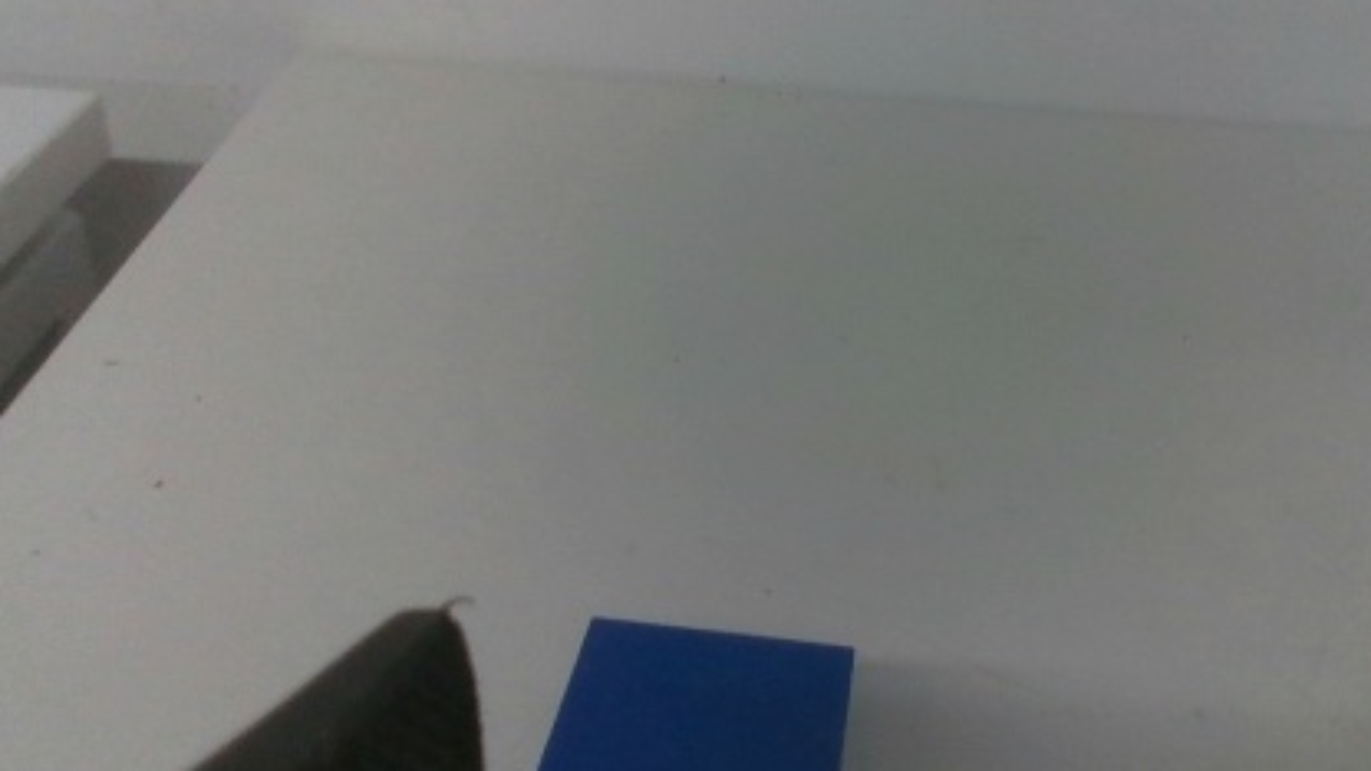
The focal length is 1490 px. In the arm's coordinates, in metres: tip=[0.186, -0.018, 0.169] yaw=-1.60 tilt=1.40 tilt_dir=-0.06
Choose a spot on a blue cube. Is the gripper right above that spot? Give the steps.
Blue cube: pixel (690, 766)
Where the gripper would land: below the image
Error right in the image ≈ -0.025 m
Error up in the image ≈ 0.093 m
Image right, in the arm's axes = (cos(yaw), sin(yaw)) = (cos(-1.60), sin(-1.60)) = (-0.029, -1.000)
Image up, in the arm's axes = (-sin(yaw), cos(yaw)) = (1.000, -0.029)
Move = error right · image right + error up · image up = -0.025 · (-0.029, -1.000) + 0.093 · (1.000, -0.029) = (0.094, 0.022) m
Goal = tip + move = (0.186, -0.018) + (0.094, 0.022) = (0.280, 0.004) m
Distance to move = √(0.094² + 0.022²) = 0.097 m
Lined up (within 0.02 m)? 0.097 ≥ 0.02, so no
